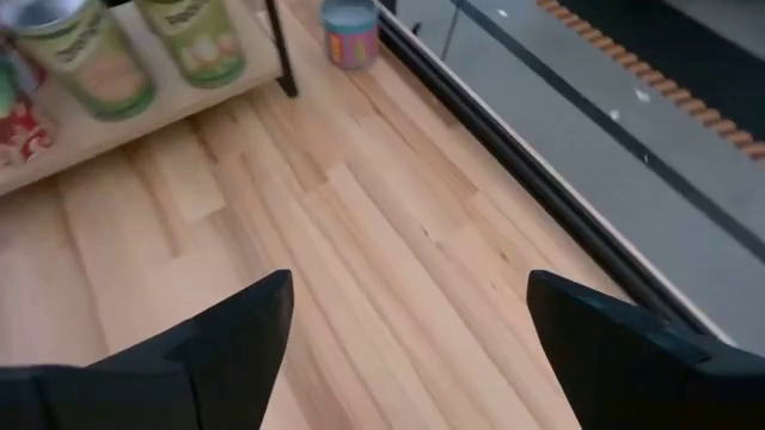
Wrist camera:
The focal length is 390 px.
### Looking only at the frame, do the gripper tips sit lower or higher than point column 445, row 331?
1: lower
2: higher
2: higher

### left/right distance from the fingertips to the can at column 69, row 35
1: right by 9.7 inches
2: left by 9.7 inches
2: left by 9.7 inches

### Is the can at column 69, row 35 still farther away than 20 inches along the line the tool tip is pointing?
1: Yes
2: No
2: No

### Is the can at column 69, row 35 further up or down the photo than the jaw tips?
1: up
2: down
1: up

